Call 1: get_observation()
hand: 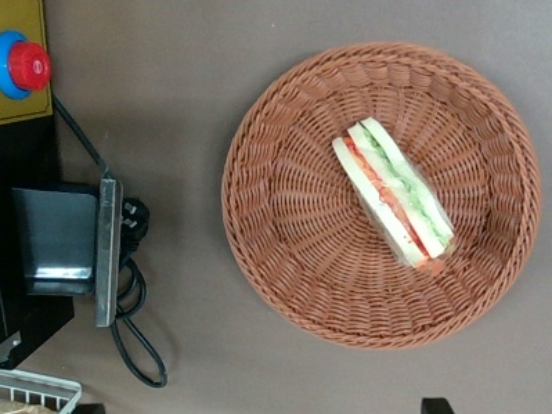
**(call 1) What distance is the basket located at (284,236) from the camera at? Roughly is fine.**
562mm.

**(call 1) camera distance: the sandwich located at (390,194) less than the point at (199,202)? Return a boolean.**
True

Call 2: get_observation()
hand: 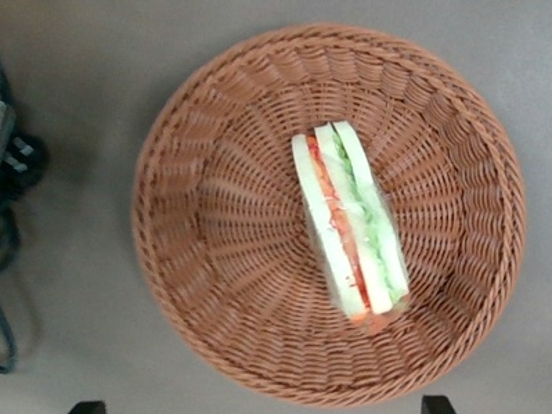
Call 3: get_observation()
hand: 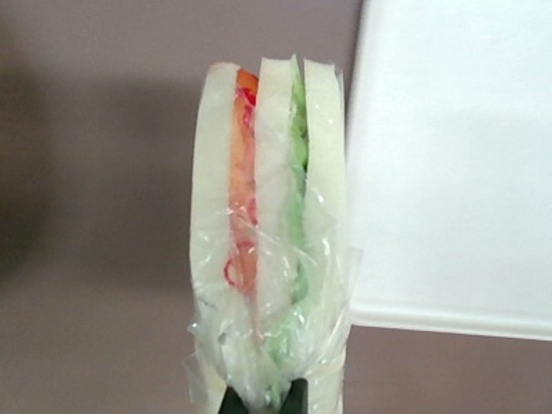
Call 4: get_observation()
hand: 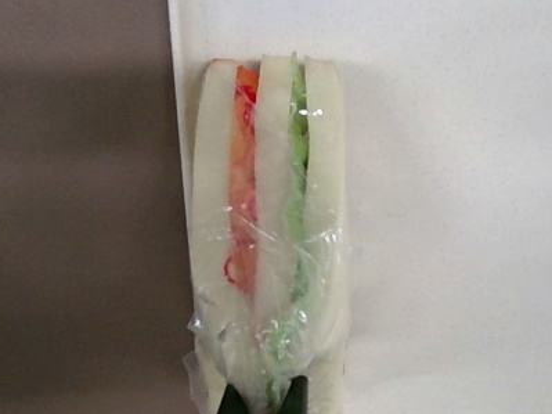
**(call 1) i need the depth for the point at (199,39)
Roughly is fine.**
Roughly 539mm from the viewpoint.

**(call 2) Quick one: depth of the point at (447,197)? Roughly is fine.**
The point at (447,197) sits about 414mm away.

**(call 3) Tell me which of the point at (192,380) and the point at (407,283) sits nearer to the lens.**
The point at (192,380) is the nearer one.

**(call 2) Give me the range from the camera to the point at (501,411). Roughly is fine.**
The point at (501,411) sits about 463mm away.

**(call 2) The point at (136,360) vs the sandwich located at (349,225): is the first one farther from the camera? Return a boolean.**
True

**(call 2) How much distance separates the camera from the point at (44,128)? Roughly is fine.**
It's roughly 482mm from the lens.

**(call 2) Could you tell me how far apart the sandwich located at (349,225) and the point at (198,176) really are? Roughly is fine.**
~160mm

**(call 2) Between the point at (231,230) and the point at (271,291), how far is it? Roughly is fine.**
Best guess: 63mm.

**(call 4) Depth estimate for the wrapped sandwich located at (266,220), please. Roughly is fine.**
Approximately 160mm.

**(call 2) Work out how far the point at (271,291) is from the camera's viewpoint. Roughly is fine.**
The point at (271,291) sits about 462mm away.

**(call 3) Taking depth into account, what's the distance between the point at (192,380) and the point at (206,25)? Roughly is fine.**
Estimated: 275mm.

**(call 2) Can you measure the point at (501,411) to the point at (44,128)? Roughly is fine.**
Looks like 474mm.

